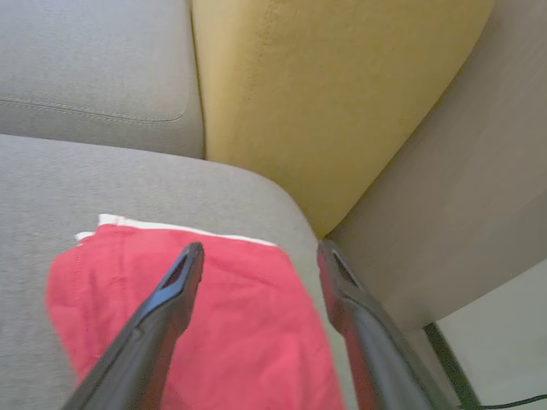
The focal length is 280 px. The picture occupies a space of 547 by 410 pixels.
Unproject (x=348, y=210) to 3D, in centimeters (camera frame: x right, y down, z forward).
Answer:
(14.4, 1.2, 55.5)

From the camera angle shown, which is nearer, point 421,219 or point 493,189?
point 493,189

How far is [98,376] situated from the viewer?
0.055 m

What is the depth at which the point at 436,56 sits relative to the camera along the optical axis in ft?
1.222

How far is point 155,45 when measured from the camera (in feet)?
1.980

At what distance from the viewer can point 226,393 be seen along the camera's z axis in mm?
163

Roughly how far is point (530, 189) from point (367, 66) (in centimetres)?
24.1

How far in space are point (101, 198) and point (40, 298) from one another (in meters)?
0.105

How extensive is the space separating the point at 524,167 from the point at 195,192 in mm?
391

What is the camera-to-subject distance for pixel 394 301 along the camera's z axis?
19.46 inches

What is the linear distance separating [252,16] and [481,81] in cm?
32.3

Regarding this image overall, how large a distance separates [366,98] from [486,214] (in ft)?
0.724

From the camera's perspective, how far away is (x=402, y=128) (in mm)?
440

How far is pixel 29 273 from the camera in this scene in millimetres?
171

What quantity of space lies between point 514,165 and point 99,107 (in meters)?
0.552

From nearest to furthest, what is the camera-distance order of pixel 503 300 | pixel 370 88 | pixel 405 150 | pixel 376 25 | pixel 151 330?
1. pixel 151 330
2. pixel 376 25
3. pixel 370 88
4. pixel 405 150
5. pixel 503 300

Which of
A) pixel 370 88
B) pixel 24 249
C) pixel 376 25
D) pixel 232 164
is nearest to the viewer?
pixel 24 249

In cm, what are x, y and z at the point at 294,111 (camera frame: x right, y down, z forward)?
(2.7, -12.1, 37.6)

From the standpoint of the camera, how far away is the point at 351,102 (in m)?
0.382

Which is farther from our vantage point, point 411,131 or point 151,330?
point 411,131

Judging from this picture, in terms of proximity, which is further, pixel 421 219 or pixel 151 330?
pixel 421 219

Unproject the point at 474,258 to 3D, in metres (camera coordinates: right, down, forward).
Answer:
(0.297, 0.079, 0.422)

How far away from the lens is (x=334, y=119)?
39.4cm
